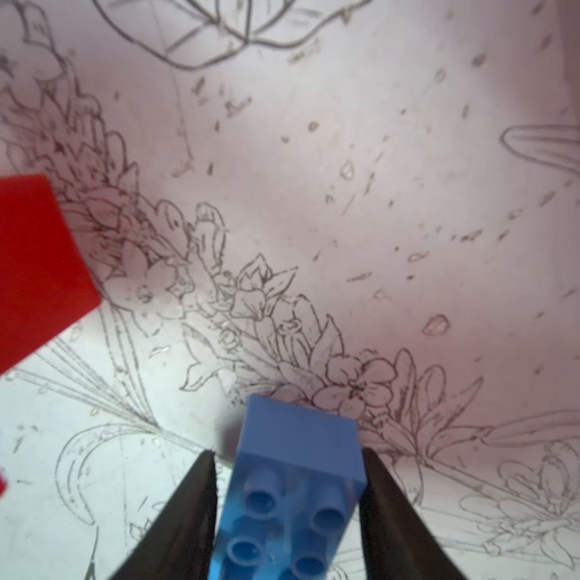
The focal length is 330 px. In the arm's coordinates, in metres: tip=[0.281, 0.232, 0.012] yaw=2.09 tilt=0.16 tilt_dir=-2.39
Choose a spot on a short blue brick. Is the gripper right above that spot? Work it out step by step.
Short blue brick: at (296, 488)
Going straight down, the gripper lands at: (289, 470)
Gap right in the image ≈ 0.002 m
Gap up in the image ≈ 0.014 m (measured in the arm's xy plane; from this camera angle, the point appears below the landing spot)
Image right, in the arm's axes = (cos(yaw), sin(yaw)) = (cos(2.09), sin(2.09)) = (-0.496, 0.868)
Image up, in the arm's axes = (-sin(yaw), cos(yaw)) = (-0.868, -0.496)
Move = gap right × image right + gap up × image up = 0.002 × (-0.496, 0.868) + 0.014 × (-0.868, -0.496) = (-0.013, -0.005) m
New position = tip + move = (0.281, 0.232) + (-0.013, -0.005) = (0.268, 0.227) m
Length of the move = √((-0.013)² + (-0.005)²) = 0.014 m
Lined up (within 0.02 m)? 0.014 < 0.02, so yes
